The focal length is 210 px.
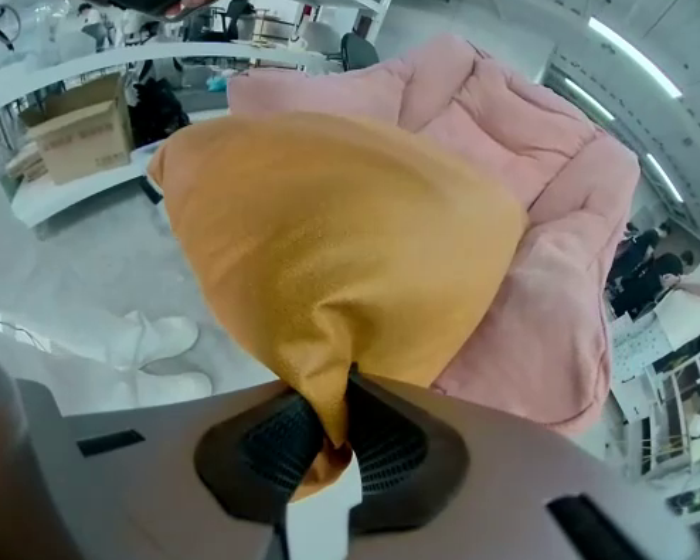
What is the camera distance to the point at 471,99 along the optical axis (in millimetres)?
421

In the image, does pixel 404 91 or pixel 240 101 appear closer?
pixel 240 101

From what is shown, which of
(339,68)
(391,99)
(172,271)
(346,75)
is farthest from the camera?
(339,68)

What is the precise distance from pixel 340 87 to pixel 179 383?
0.77 m

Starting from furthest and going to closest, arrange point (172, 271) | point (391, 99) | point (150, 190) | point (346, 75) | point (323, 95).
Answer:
1. point (172, 271)
2. point (150, 190)
3. point (391, 99)
4. point (346, 75)
5. point (323, 95)

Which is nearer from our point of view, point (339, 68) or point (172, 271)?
point (172, 271)

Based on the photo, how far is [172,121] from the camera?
667 mm

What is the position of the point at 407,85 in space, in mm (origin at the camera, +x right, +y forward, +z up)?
(151, 411, 484)

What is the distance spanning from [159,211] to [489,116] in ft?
4.15

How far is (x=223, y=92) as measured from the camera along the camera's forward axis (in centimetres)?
100.3

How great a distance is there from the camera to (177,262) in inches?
25.71

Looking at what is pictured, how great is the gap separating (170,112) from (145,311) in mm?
926

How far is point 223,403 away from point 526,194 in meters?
0.61

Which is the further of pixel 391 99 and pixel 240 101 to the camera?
pixel 391 99

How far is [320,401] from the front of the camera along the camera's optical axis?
0.09 meters

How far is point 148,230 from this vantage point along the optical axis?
67.7cm

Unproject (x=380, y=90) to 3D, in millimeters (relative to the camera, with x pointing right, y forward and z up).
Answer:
(75, 385, 433)

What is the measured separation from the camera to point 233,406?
0.07 meters

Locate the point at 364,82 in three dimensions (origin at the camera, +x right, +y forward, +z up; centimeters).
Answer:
(3.8, 36.6, 43.5)

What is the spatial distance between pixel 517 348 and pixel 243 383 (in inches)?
24.36

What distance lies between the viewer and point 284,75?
0.869 feet

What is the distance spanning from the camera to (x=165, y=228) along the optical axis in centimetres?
70.2

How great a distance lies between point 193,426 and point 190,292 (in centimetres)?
74.5
